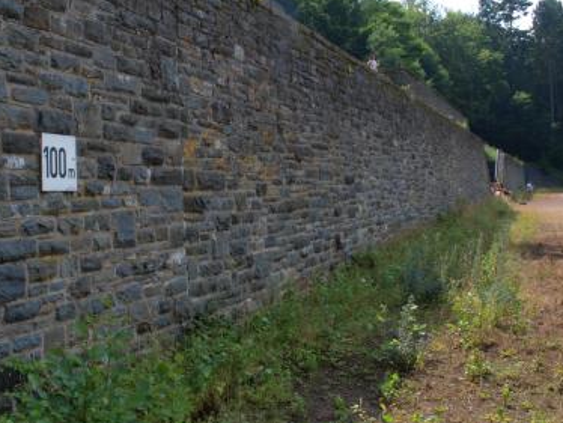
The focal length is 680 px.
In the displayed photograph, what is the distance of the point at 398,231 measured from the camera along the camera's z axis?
14.9m

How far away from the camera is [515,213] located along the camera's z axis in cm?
2822

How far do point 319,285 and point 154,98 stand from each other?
178 inches

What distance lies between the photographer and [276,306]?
8.04 metres

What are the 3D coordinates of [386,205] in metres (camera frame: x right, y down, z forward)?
(2.13, -0.13, 14.07)

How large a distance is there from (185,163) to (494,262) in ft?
18.8

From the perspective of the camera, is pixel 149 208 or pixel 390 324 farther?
pixel 390 324

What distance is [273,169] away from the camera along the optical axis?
847 cm

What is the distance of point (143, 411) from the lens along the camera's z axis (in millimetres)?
4300

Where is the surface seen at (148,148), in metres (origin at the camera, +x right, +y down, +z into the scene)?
(-1.16, -0.55, 5.89)

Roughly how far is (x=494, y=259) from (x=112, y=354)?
305 inches

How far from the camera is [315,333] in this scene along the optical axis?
717 centimetres

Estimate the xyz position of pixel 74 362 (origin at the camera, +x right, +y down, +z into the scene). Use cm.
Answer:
(-120, 87, 395)

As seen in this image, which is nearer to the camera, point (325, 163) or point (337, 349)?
point (337, 349)

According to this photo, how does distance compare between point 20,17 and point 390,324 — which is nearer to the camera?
point 20,17

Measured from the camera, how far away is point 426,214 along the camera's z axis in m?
18.3

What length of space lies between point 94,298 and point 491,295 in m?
4.56

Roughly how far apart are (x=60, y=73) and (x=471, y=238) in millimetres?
12239

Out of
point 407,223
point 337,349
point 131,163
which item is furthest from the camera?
point 407,223

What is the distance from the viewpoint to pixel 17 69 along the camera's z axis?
4415 mm

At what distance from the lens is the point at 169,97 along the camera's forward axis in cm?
618

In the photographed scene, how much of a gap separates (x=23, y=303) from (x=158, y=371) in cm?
100

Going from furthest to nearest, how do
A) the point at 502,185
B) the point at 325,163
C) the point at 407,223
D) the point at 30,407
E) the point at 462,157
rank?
the point at 502,185 → the point at 462,157 → the point at 407,223 → the point at 325,163 → the point at 30,407
